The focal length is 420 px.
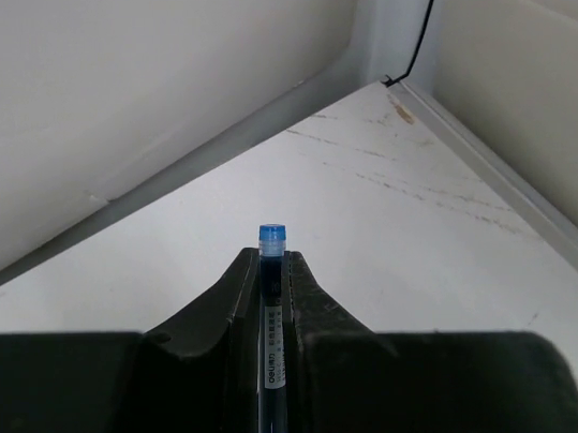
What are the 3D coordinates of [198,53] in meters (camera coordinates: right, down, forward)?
(-0.089, -0.161, 0.409)

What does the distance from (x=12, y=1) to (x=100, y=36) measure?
0.066 m

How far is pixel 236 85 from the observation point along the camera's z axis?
18.77 inches

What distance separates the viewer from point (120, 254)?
399 mm

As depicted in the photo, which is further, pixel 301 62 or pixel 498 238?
pixel 301 62

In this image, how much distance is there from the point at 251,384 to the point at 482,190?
0.388 m

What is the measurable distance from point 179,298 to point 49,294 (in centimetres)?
12.1

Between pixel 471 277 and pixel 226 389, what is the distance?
1.193 ft

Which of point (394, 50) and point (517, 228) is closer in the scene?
point (517, 228)

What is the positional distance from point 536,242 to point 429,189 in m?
0.110

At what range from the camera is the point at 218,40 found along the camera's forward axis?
16.27 inches

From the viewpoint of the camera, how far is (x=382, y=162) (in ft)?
1.438

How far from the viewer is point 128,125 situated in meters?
0.416

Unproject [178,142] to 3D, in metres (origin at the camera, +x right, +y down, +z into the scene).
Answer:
(-0.127, -0.086, 0.482)

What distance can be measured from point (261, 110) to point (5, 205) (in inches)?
11.91

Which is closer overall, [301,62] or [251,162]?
[251,162]

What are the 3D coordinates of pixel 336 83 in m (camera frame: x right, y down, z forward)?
(0.068, -0.193, 0.604)

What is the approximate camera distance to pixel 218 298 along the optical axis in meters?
0.098

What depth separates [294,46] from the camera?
495mm

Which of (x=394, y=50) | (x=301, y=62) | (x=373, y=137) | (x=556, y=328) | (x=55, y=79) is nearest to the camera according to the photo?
(x=55, y=79)

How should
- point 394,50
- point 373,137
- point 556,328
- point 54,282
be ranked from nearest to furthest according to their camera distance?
1. point 556,328
2. point 54,282
3. point 373,137
4. point 394,50

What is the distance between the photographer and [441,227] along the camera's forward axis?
0.403 metres

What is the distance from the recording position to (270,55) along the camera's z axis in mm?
479
